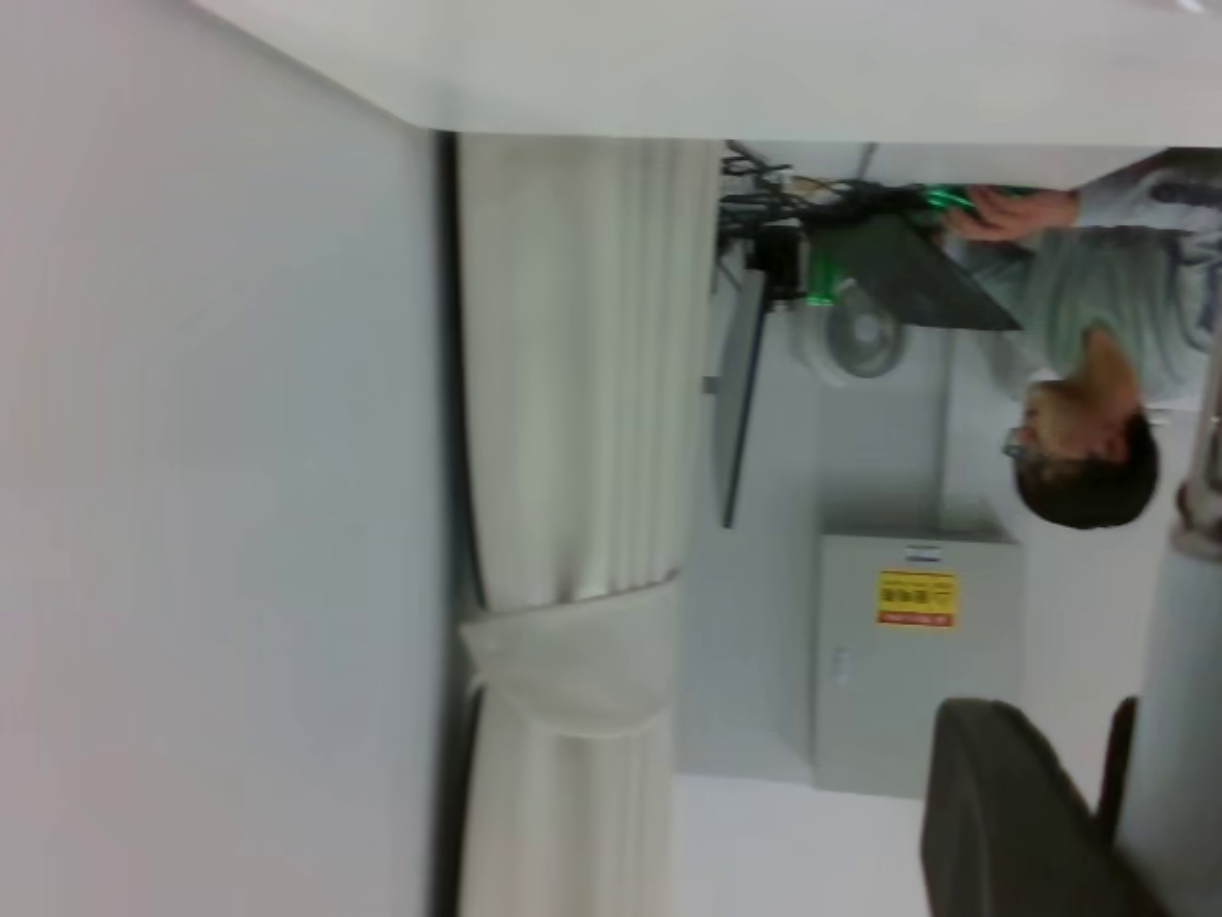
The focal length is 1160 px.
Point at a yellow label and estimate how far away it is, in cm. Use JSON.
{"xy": [917, 598], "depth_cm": 353.2}
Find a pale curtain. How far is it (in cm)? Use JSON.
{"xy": [575, 497], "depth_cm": 83.7}
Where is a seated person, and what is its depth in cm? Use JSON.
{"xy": [1098, 381], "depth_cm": 213.0}
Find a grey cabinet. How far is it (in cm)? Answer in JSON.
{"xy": [915, 658], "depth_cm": 355.7}
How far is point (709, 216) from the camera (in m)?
0.867
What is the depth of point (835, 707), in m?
3.612
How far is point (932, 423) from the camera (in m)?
3.489
